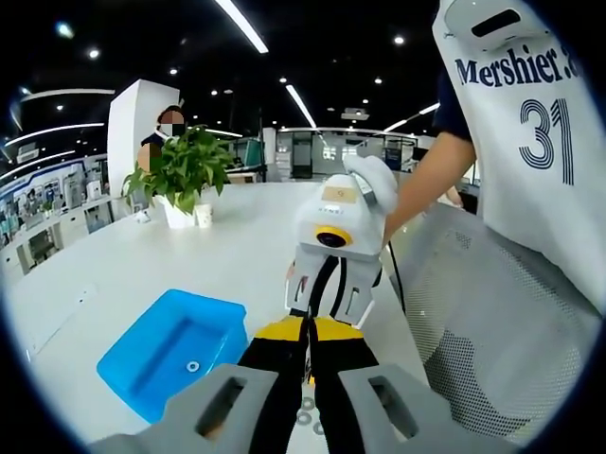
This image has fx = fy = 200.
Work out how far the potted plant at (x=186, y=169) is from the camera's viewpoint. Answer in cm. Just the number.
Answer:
45.0
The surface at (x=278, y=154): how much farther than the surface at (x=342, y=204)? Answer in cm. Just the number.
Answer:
478.3
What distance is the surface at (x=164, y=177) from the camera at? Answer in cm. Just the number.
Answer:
46.9
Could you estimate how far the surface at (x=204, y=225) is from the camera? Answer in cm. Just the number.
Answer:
60.5
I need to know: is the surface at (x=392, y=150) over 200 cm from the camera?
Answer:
Yes.
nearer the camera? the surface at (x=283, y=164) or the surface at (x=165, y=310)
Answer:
surface at (x=165, y=310)
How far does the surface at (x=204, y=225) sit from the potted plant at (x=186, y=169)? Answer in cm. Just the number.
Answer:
21.6
